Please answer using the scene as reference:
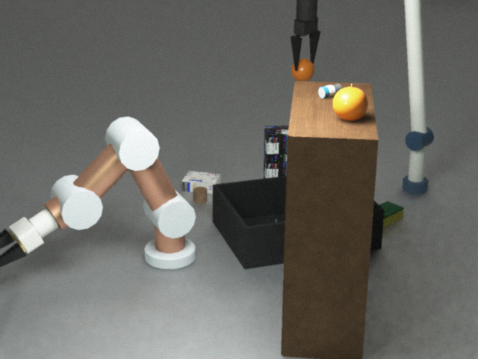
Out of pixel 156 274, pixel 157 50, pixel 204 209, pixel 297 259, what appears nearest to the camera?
pixel 297 259

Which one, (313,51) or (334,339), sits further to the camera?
(313,51)

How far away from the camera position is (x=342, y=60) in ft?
14.060

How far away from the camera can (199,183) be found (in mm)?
2854

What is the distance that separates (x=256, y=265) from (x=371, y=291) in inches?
12.37

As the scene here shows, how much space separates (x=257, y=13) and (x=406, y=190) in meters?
2.511

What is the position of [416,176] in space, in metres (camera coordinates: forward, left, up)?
(2.862, -0.558, 0.011)

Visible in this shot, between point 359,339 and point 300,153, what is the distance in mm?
456

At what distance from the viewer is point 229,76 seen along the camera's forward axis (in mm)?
4026

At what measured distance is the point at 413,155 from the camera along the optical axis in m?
2.843

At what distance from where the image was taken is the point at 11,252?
7.224 ft

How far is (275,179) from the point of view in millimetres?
2673

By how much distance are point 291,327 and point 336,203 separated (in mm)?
317

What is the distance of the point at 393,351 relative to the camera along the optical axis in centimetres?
206.7

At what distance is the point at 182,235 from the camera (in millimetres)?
2391

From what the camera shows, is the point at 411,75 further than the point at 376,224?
Yes

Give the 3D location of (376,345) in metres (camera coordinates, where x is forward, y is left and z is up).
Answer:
(2.086, -0.316, -0.381)
